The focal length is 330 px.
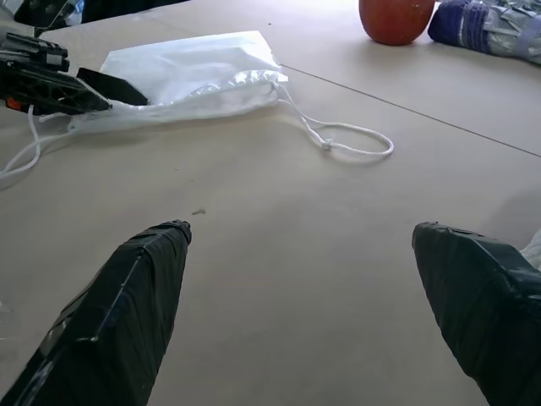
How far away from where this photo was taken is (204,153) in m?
0.26

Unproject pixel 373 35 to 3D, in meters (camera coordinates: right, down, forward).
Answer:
(0.135, -0.215, 0.423)

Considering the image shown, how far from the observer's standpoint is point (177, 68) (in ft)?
1.15

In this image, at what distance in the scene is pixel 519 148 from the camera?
24.3 centimetres

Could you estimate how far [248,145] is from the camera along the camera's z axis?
0.861 ft

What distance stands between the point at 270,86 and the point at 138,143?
12.5cm

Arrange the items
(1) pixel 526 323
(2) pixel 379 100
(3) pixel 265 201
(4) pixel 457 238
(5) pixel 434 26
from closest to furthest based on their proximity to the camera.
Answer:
(1) pixel 526 323, (4) pixel 457 238, (3) pixel 265 201, (2) pixel 379 100, (5) pixel 434 26

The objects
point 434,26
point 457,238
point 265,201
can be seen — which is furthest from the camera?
point 434,26

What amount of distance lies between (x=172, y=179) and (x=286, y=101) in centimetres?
13.6

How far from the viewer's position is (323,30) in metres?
0.47

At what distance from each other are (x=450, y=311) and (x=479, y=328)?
0.01 metres

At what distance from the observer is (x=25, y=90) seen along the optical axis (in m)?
0.25

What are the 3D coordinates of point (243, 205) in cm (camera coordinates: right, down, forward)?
(-1.6, 0.1, 21.4)

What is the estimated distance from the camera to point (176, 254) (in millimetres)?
91

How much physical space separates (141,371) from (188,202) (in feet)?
0.52

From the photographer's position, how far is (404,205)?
0.20 metres

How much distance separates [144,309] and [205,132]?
22.9 centimetres

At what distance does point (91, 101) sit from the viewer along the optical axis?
26.2 cm

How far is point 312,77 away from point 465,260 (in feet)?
1.03

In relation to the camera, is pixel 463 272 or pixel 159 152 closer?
pixel 463 272

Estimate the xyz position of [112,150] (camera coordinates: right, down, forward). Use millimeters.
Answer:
(-126, -42, 268)

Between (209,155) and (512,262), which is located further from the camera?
(209,155)

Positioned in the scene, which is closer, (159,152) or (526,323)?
(526,323)
